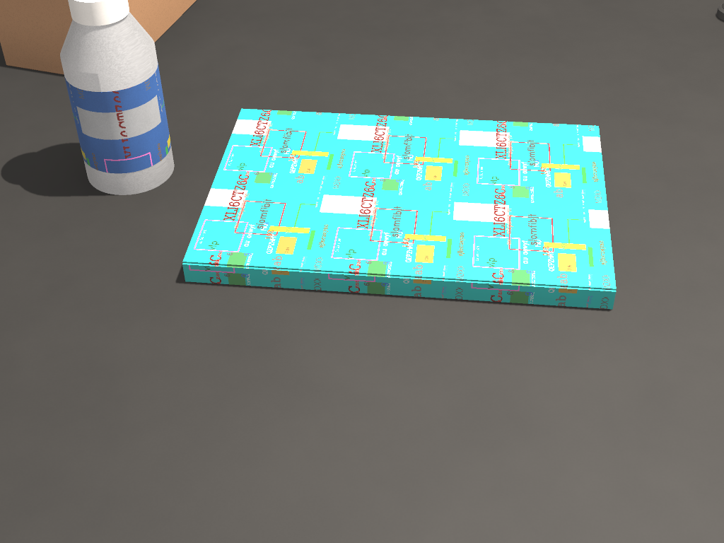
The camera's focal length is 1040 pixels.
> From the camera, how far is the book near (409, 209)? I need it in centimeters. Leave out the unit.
55.4
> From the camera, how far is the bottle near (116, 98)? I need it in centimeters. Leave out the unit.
54.9
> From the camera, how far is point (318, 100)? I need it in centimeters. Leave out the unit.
66.5
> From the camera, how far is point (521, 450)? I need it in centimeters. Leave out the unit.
44.4
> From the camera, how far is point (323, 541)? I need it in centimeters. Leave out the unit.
41.0
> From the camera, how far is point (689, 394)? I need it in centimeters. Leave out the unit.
46.7
